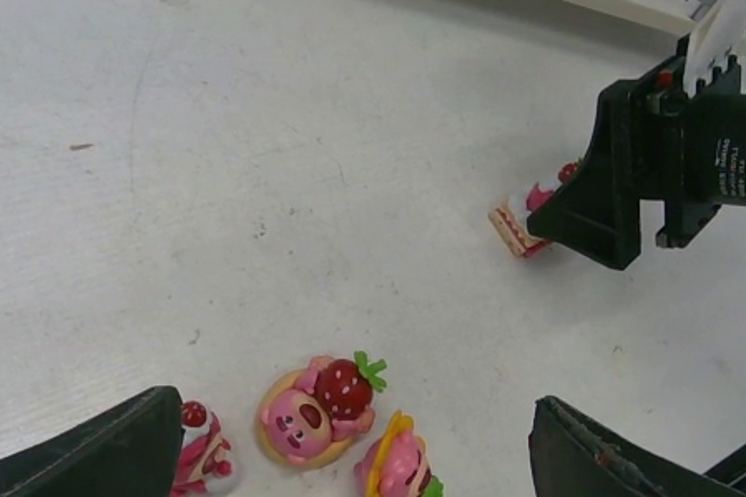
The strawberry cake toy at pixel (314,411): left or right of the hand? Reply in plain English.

Hmm, left.

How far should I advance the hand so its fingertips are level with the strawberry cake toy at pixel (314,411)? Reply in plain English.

Looks like 9.9cm.

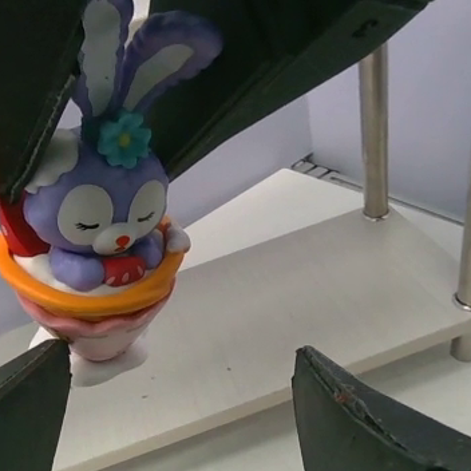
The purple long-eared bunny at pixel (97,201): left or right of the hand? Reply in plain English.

Hmm, left.

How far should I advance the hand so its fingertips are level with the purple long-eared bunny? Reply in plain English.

Looks like 0.7cm.

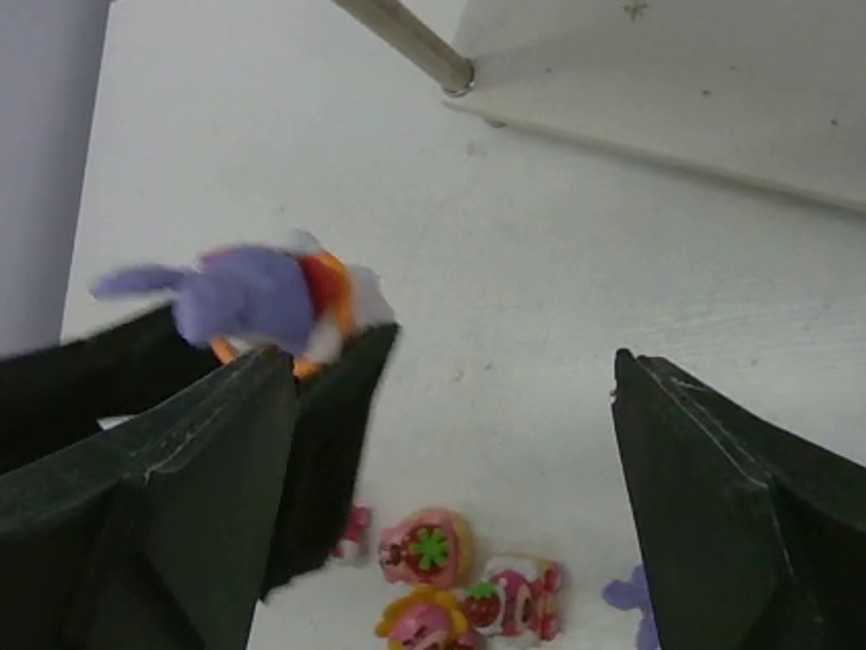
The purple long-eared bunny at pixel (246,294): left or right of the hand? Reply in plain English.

Hmm, left.

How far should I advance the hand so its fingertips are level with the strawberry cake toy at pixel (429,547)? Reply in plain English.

Looks like 9.1cm.

